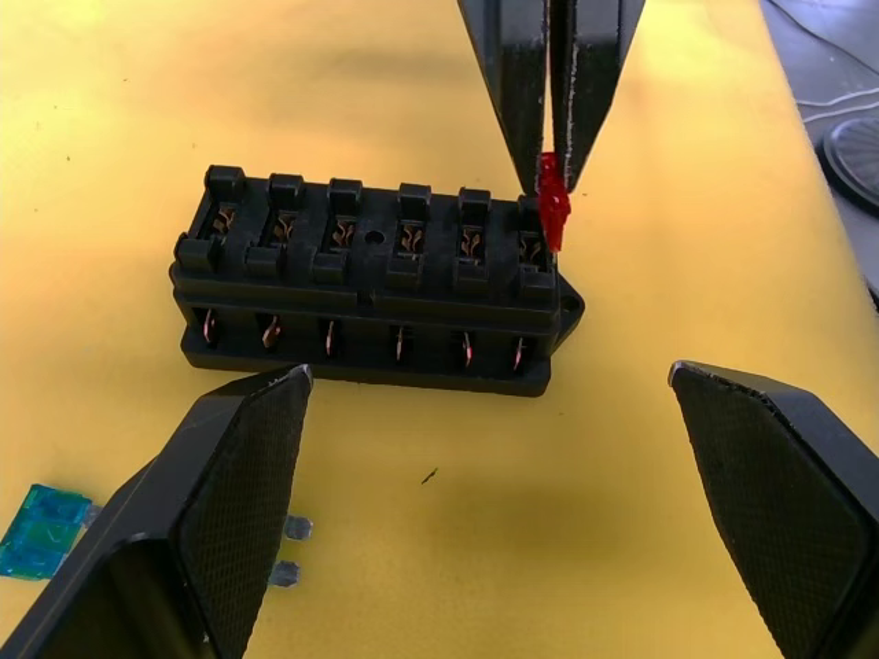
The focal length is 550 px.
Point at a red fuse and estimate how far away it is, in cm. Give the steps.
Location: (552, 203)
Edge pixels: (550, 152), (558, 252)
Size in the image = sqrt((558 - 550)**2 + (252 - 152)**2) = 100 px
Physical size ~ 2.3 cm
Depth = focal length * physical size / size in the image = 550 * 2.3 / 100 = 12.7 cm
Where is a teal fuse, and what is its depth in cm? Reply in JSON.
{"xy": [43, 526], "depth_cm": 11.4}
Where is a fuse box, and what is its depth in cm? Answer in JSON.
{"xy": [371, 282], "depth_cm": 12.9}
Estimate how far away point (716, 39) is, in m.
0.240
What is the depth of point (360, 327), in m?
0.134
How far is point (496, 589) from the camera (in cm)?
11.5
